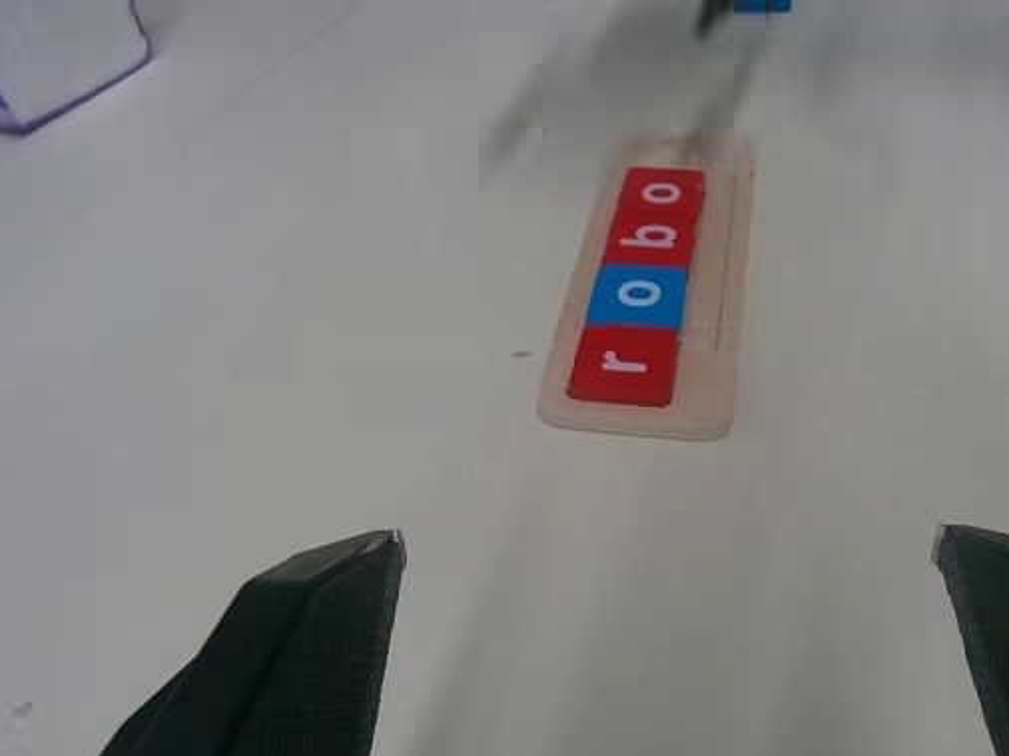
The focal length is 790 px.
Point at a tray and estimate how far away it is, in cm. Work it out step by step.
Location: (720, 258)
Endpoints: (574, 276), (742, 290)
Apparent size = √((742 − 574)² + (290 − 276)²) = 169 px
Real size ≈ 6.1 cm
Depth = focal length × real size ÷ apparent size = 790 × 6.1 ÷ 169 = 28.5 cm
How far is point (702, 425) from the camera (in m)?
0.24
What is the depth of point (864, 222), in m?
0.29
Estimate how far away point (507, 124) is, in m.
0.36
